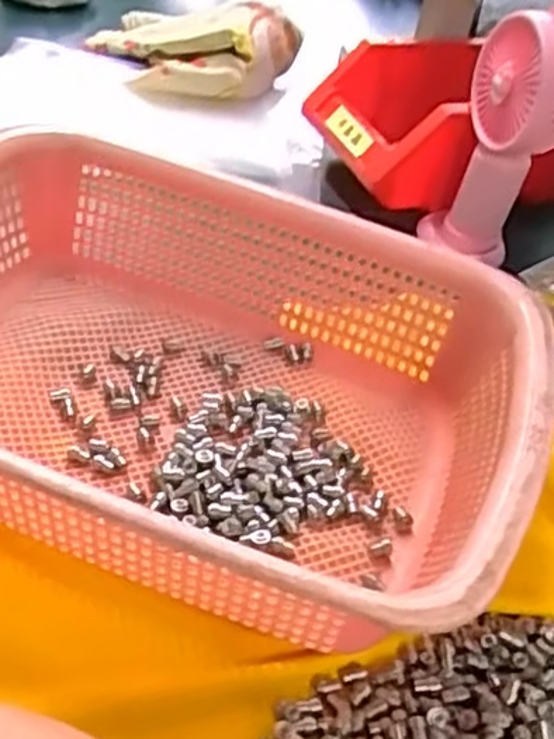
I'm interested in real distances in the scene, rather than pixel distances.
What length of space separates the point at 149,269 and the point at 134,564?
20.2cm

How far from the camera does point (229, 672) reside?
1.016 feet

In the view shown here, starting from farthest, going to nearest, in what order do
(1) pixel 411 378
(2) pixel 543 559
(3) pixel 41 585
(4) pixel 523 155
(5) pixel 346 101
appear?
(5) pixel 346 101
(4) pixel 523 155
(1) pixel 411 378
(2) pixel 543 559
(3) pixel 41 585

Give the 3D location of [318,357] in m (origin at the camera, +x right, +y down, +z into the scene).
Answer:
(0.021, -0.005, 0.458)

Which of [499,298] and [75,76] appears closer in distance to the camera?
[499,298]

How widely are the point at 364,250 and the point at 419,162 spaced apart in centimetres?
18.0

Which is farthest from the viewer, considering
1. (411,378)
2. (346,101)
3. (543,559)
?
(346,101)

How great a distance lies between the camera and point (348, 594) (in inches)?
10.25

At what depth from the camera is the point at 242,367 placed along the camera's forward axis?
0.442 metres

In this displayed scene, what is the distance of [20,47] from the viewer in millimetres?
691

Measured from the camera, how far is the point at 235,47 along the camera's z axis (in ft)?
2.141

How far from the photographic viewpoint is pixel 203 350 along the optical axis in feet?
1.460

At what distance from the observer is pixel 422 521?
37.8 centimetres

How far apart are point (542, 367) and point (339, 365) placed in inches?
4.76

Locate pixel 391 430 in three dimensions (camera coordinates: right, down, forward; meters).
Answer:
(0.056, 0.031, 0.423)

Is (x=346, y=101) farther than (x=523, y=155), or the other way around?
(x=346, y=101)

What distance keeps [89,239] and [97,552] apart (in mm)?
213

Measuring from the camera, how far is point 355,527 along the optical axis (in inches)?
14.55

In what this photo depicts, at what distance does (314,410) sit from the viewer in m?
0.421

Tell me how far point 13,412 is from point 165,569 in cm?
12.8

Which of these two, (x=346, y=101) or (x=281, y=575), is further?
(x=346, y=101)

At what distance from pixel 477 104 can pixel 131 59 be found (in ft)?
0.995

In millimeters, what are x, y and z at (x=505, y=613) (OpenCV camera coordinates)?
(96, 104, 357)
